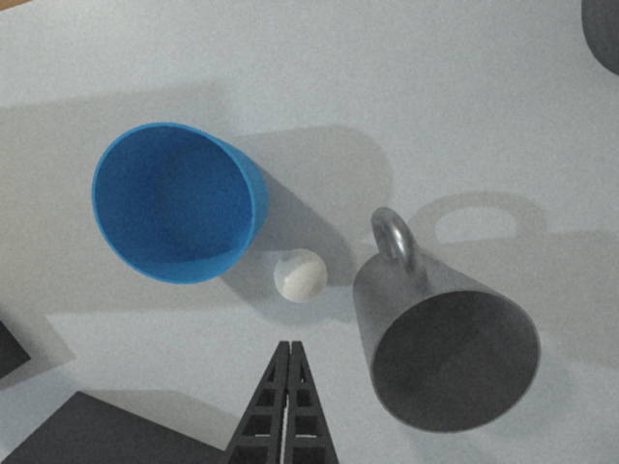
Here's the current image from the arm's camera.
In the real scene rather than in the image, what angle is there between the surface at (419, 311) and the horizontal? 0 degrees
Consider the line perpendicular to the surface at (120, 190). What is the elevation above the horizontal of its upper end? 1 degree
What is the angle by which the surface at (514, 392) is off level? 88 degrees
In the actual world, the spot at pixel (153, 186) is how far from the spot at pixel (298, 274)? 0.11 m
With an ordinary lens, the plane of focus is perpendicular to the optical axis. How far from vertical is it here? 77 degrees
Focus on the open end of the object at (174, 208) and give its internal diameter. 0.07 m
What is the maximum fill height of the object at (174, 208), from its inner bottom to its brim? 0.04 m
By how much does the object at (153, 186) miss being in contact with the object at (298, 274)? 0.02 m
